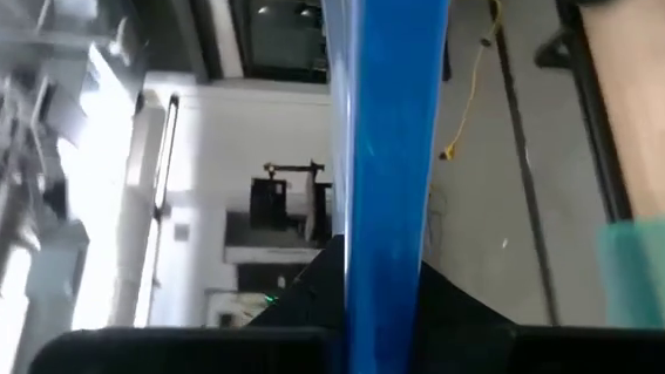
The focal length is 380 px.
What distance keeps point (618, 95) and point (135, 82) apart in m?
4.37

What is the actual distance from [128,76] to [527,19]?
11.895ft

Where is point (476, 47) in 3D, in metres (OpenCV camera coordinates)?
(1.017, -0.987, 2.695)

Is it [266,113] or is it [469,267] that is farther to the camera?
[266,113]

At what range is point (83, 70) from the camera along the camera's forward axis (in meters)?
3.01

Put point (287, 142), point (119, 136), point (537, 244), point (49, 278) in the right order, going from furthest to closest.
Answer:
point (287, 142) → point (119, 136) → point (49, 278) → point (537, 244)

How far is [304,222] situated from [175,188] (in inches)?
57.16

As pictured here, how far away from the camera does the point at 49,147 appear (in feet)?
8.57

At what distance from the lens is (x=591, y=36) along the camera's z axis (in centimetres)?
57.0

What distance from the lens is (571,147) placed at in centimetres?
179.4

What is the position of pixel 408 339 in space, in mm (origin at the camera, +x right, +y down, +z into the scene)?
(13, 25, 63)

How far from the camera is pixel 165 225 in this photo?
365.3 cm

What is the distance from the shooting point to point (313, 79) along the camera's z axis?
461.0 cm

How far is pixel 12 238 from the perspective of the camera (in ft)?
8.21

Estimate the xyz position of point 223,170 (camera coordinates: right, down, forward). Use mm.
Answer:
(-1159, -173, 3985)

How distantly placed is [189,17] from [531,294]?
4132 millimetres

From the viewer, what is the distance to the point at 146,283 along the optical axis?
3.36 meters

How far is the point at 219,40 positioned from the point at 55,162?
2269 millimetres

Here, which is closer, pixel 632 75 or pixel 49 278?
pixel 632 75

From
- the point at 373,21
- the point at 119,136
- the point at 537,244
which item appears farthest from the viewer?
the point at 119,136

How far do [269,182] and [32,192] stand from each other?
1772mm

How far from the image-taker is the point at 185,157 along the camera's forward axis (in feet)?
12.96

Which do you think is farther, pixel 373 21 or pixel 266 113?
pixel 266 113
